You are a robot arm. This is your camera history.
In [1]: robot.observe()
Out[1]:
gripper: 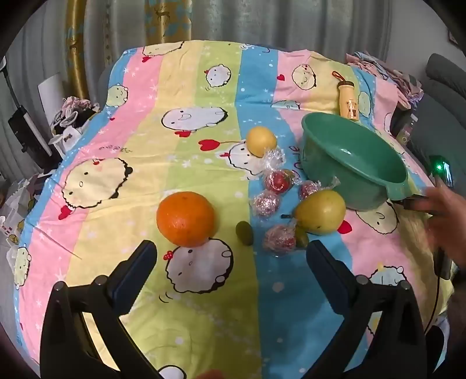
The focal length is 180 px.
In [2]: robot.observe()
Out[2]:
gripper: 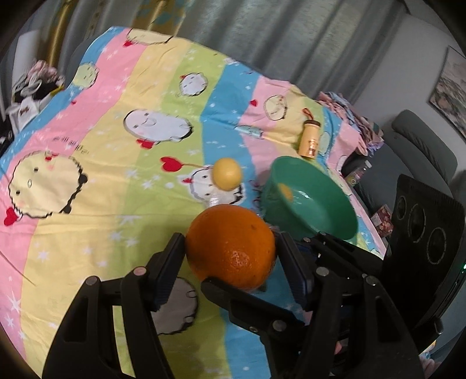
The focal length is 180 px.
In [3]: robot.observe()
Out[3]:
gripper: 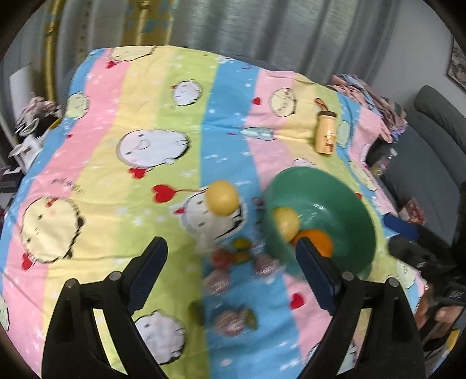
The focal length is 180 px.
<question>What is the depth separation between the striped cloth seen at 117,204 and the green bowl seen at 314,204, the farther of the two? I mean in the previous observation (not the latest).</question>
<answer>~7.5 inches</answer>
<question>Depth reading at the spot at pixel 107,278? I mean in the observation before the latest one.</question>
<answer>~5.3 inches</answer>
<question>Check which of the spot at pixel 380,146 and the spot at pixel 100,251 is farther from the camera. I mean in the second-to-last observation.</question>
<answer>The spot at pixel 380,146</answer>
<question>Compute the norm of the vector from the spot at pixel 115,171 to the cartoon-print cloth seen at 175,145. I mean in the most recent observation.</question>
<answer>~5.7 inches</answer>
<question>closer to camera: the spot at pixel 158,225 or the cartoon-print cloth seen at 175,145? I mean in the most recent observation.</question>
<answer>The spot at pixel 158,225</answer>
